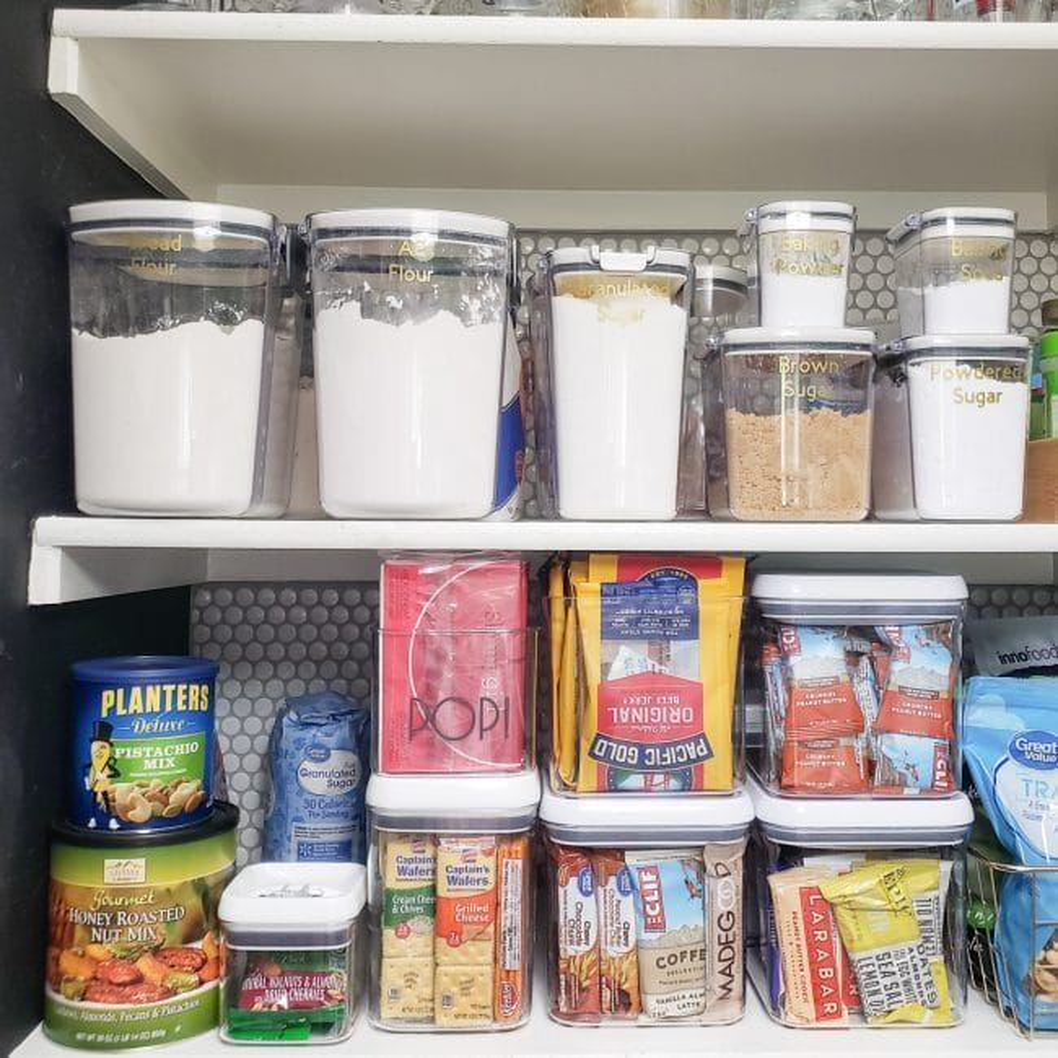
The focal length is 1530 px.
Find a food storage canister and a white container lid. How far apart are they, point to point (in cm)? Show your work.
Food storage canister: at (183, 358), depth: about 108.9 cm
White container lid: at (861, 821), depth: about 113.1 cm
Offset in the image plane: about 59.8 cm
Depth offset = 113.1 - 108.9 = 4.2 cm
Distance = sqrt(offset in the image plane^2 + depth offset^2) = sqrt(59.8^2 + 4.2^2) = 59.9 cm
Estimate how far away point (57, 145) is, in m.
1.127
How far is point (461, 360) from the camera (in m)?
1.100
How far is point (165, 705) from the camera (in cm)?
112.8
